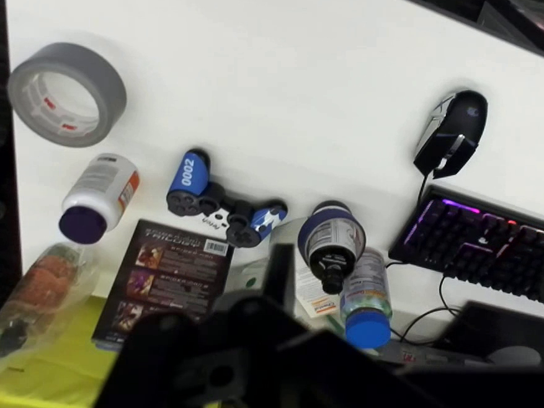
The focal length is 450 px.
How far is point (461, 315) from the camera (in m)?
0.782
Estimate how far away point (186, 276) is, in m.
0.612
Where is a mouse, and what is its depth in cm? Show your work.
Pixel: (468, 121)
Opposite edges: (433, 176), (471, 90)
Size in pixels = √((471 − 433)² + (176 − 90)²) = 94 px
Real size ≈ 11.2 cm
Distance from the camera = focal length × real size ÷ size in pixels = 450 × 11.2 ÷ 94 = 53.6 cm
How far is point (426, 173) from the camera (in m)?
0.566
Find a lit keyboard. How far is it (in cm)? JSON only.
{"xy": [486, 241], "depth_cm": 65.2}
